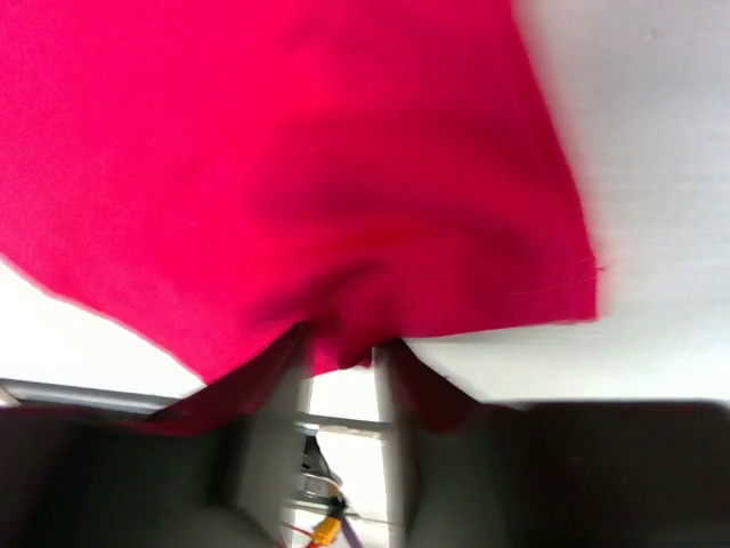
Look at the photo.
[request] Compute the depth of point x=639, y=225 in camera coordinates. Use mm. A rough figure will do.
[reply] About 102 mm.
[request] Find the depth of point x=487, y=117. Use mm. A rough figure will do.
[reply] About 91 mm.
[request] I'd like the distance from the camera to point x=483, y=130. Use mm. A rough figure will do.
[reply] About 93 mm.
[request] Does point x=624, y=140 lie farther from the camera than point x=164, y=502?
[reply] Yep.
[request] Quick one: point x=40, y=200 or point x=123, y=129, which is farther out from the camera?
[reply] Point x=40, y=200.
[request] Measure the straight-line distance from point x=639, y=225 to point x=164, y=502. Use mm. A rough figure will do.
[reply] About 107 mm.
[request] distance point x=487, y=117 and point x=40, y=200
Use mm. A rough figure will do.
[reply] About 134 mm.
